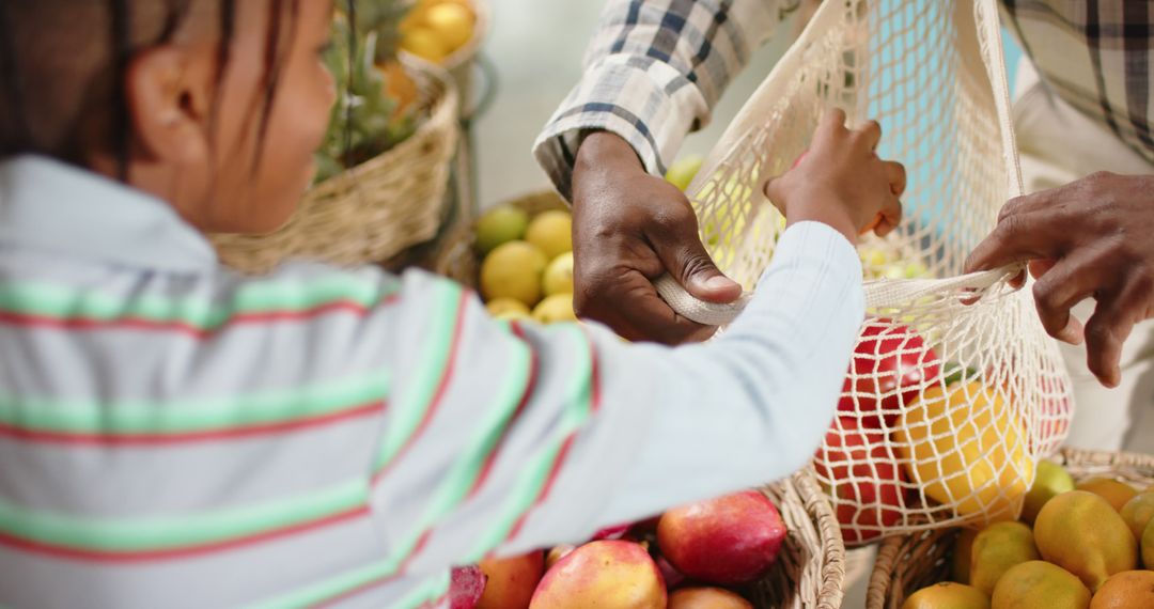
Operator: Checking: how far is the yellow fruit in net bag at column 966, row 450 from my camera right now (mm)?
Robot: roughly 914 millimetres
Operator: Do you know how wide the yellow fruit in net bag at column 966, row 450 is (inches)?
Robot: roughly 3.5 inches
